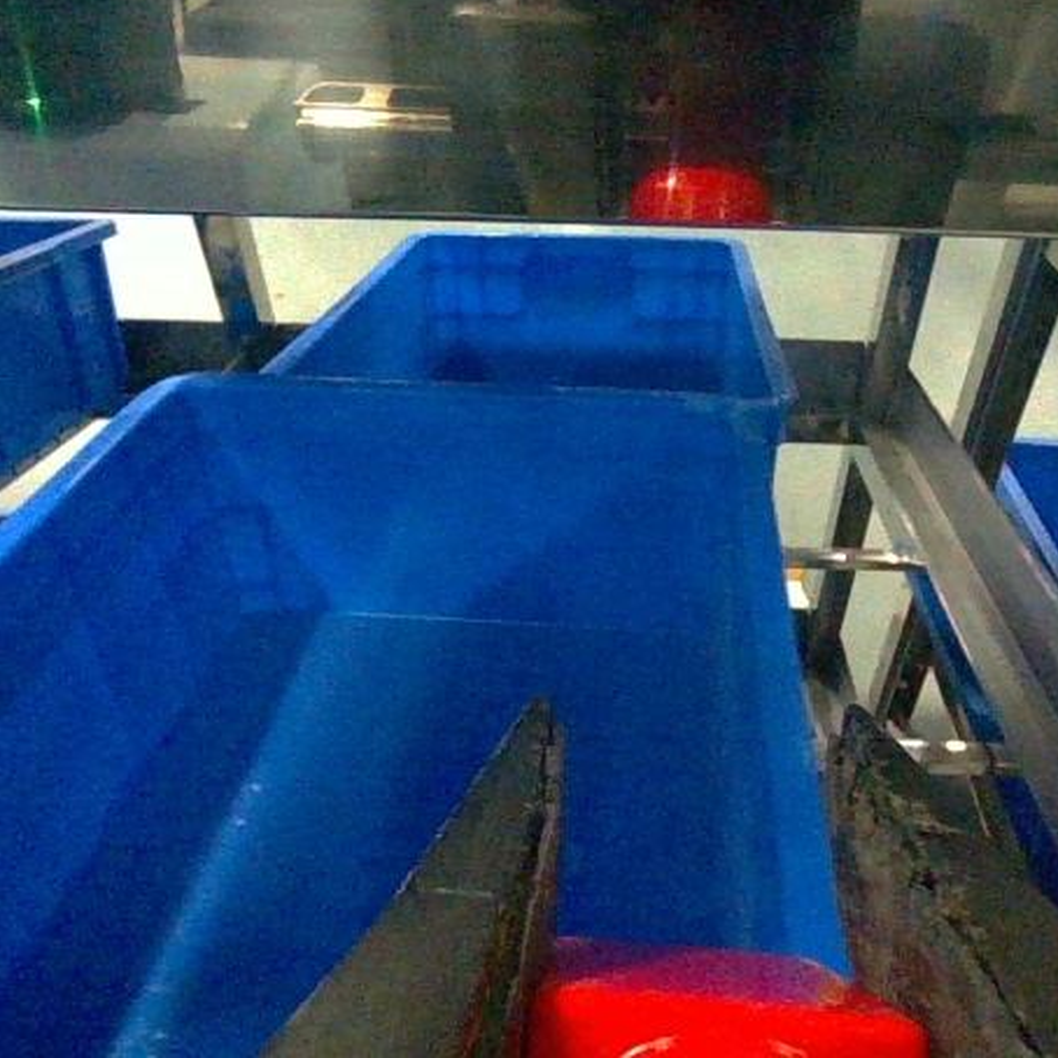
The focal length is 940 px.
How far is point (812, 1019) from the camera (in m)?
0.07
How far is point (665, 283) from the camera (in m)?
0.93
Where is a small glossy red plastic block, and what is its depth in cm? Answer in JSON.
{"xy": [723, 1010], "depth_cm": 6.5}
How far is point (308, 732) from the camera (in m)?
0.52
